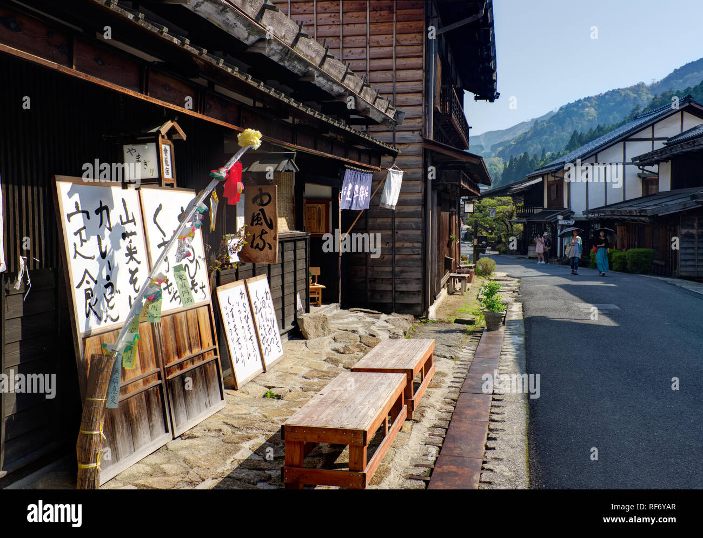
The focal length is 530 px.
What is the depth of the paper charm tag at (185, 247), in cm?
607.8
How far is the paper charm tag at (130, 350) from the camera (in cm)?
499.6
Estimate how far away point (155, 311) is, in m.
5.219
